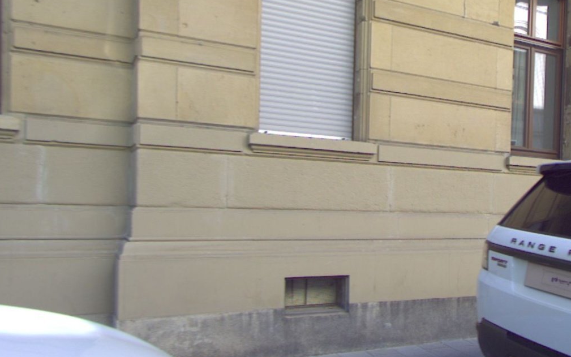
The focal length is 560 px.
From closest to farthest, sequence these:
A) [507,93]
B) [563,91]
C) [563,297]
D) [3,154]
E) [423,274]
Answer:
[563,297]
[3,154]
[423,274]
[507,93]
[563,91]

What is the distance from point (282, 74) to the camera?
5.41 meters

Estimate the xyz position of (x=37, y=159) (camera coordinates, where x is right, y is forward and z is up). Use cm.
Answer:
(-193, 475, 13)

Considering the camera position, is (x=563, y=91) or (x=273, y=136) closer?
(x=273, y=136)

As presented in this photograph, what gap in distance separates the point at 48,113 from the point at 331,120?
245 cm

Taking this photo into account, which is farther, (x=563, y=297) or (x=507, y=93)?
(x=507, y=93)

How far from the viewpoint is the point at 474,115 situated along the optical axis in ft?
19.4

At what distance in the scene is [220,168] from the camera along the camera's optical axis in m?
4.94

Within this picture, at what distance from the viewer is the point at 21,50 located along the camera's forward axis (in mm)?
4681

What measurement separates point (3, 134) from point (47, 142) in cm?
29

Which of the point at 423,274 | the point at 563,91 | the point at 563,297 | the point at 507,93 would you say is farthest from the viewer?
the point at 563,91

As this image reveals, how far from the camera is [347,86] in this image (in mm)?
5639

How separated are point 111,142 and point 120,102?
33 cm

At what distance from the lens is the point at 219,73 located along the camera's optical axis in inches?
196

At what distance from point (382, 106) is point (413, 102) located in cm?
36

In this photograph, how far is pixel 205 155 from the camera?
491 centimetres

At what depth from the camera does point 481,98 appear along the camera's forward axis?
6.01 meters

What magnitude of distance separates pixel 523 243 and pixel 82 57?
12.3 ft

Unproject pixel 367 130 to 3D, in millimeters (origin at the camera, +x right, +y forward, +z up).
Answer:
(814, 5481, 456)

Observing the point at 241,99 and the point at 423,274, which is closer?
the point at 241,99

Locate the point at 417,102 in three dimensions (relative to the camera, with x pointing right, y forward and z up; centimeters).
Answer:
(136, 567, 76)

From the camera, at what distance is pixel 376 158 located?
18.1 feet

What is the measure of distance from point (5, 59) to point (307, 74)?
246cm
